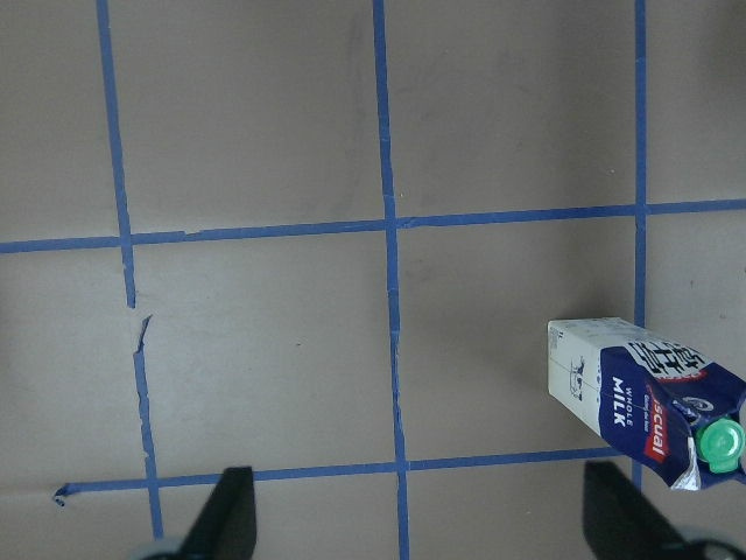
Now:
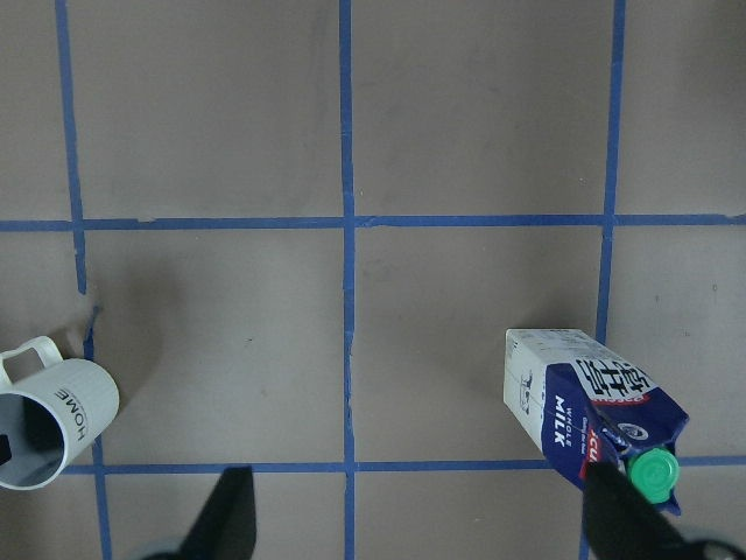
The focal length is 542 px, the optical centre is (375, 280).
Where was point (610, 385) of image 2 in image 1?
[665, 364]
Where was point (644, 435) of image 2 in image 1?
[709, 407]
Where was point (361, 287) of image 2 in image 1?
[405, 287]
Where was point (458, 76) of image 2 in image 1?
[490, 78]
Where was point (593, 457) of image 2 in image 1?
[659, 433]
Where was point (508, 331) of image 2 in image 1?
[550, 323]
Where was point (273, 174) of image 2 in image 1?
[315, 181]
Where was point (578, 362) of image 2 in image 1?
[631, 344]
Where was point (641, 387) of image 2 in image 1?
[696, 364]
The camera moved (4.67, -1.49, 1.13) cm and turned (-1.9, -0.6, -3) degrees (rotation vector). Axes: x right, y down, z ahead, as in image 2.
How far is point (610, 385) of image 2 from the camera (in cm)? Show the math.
Same point in image 1: (665, 364)
Lens distortion: small
Without the rotation = (665, 364) rotated by (1.9, 0.6, 3) degrees = (667, 361)
Shift in x = 667 − 610 = 57 px
Pixels from centre = 667 − 375 = 292 px
Depth = (focal length × move right − pixels from centre × move ahead) / shift = (542 × 4.67 − 292 × 1.13) / 57 = (2531.14 − 329.96) / 57 = 2201.18 / 57 = 38.6 cm
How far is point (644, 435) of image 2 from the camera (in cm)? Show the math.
Same point in image 1: (709, 407)
Lens distortion: small
Without the rotation = (709, 407) rotated by (1.9, 0.6, 3) degrees = (708, 406)
Shift in x = 708 − 644 = 64 px
Pixels from centre = 708 − 375 = 333 px
Depth = (focal length × move right − pixels from centre × move ahead) / shift = (542 × 4.67 − 333 × 1.13) / 64 = (2531.14 − 376.29) / 64 = 2154.85 / 64 = 33.7 cm
